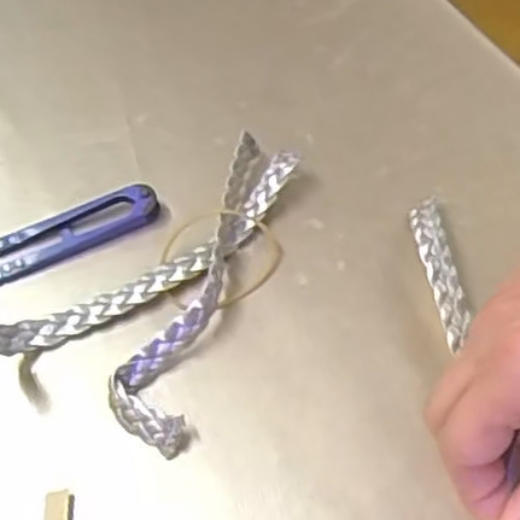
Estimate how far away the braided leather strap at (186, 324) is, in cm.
32.6
